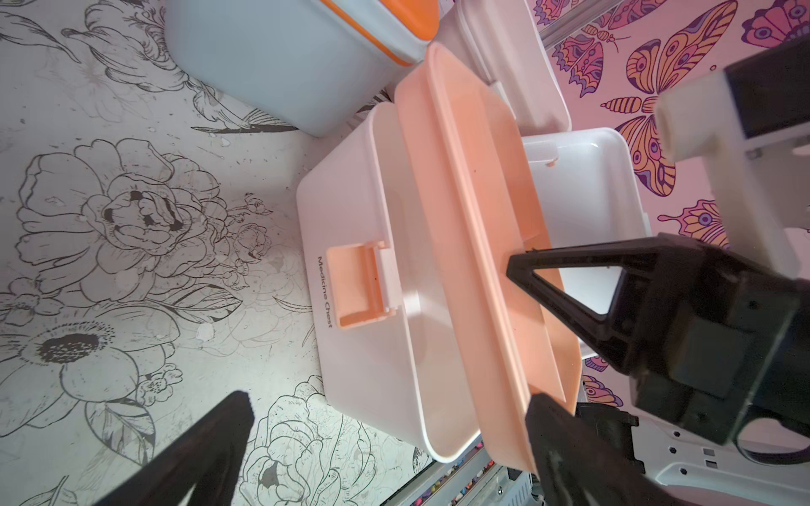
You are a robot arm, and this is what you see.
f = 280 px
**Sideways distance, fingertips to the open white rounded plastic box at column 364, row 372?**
Left 19 mm

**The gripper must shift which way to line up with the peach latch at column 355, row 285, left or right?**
Left

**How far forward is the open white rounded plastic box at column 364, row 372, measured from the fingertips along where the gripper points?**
77 mm

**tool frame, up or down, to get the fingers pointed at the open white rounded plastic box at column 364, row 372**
Down

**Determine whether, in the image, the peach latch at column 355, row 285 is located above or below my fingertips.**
Above

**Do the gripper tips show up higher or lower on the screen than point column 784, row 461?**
Higher

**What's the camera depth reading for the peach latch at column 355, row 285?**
168 mm

